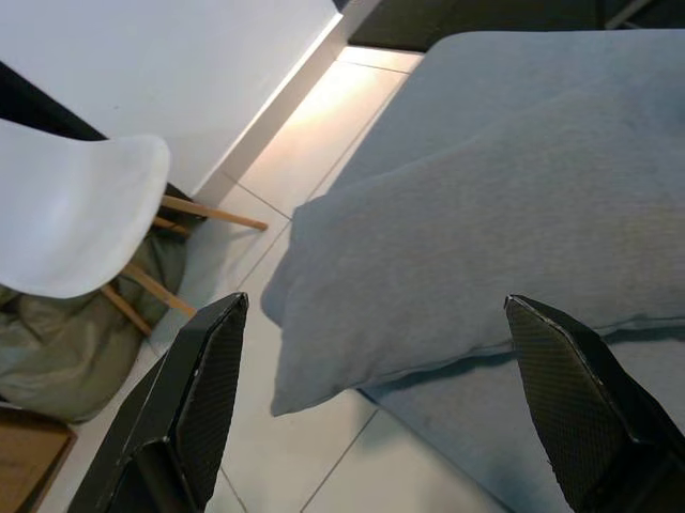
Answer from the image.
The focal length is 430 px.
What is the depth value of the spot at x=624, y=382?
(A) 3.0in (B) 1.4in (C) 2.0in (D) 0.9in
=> A
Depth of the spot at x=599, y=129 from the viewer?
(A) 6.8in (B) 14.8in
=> B
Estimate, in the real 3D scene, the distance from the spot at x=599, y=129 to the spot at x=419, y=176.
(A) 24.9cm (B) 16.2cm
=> B
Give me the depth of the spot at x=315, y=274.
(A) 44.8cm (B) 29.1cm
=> A
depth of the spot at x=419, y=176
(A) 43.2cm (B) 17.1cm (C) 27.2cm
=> A
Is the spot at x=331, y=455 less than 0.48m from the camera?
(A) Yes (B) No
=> B
